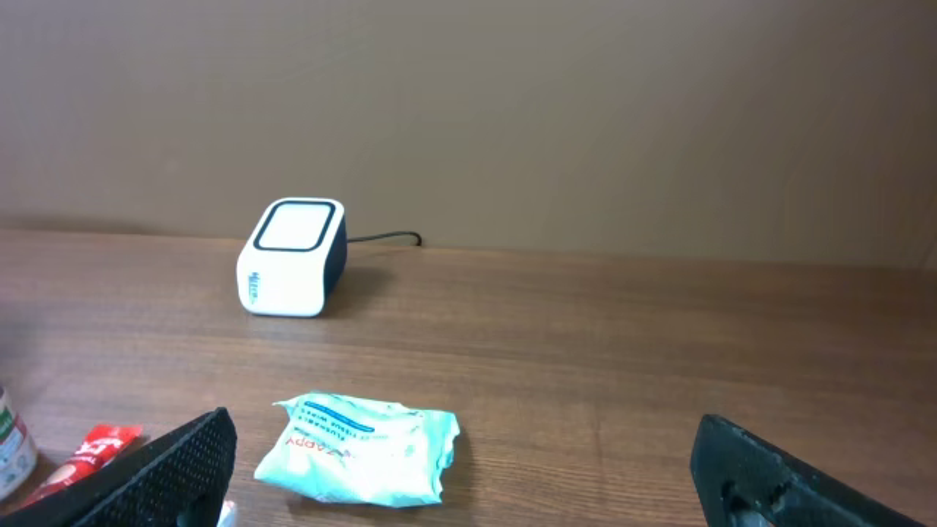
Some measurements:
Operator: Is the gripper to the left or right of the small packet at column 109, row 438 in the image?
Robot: right
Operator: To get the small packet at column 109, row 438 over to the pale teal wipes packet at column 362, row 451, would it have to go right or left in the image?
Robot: right
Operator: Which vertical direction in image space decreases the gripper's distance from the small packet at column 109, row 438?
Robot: down
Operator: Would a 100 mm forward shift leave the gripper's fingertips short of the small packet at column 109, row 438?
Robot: yes
